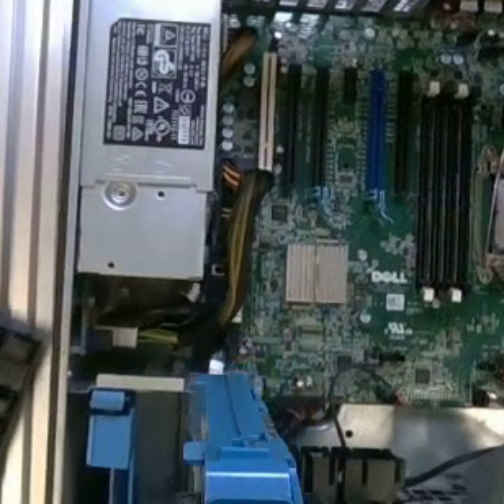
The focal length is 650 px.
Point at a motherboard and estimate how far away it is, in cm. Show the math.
Pixel: (449, 256)
Edges: (428, 19), (435, 404)
Span in the image = √((435 - 428)² + (404 - 19)²) = 385 px
True span ≈ 28.6 cm
Distance from the camera = focal length · true span / span in the image = 650 · 28.6 / 385 = 48.3 cm
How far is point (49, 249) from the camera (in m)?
0.480
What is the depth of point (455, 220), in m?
0.472
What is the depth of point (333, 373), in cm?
46.6
